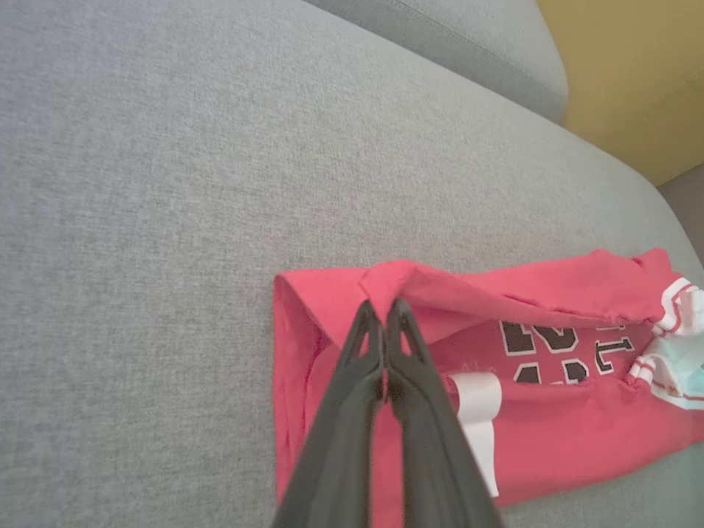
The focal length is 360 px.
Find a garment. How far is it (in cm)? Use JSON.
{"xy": [571, 340], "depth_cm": 26.3}
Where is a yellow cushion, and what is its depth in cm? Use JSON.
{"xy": [693, 69], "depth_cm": 56.5}
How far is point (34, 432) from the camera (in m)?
0.111
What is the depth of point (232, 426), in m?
0.140
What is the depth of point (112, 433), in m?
0.121
